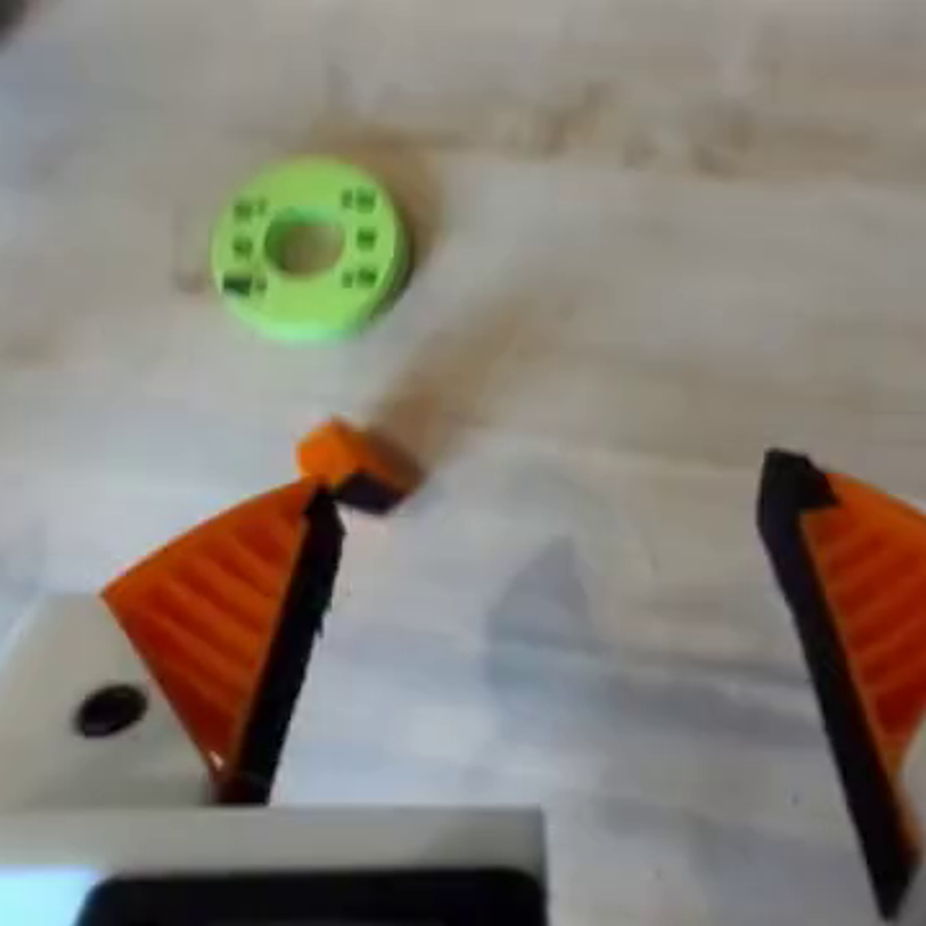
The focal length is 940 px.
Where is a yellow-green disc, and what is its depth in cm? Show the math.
Pixel: (307, 255)
Edge pixels: (242, 318), (376, 183)
Size in the image = √((376 − 242)² + (318 − 183)²) = 190 px
True size ≈ 8.8 cm
Distance from the camera = focal length × true size ÷ size in the image = 940 × 8.8 ÷ 190 = 43.5 cm
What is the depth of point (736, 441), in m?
0.41
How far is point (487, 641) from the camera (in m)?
0.41
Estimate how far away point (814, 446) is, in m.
0.41
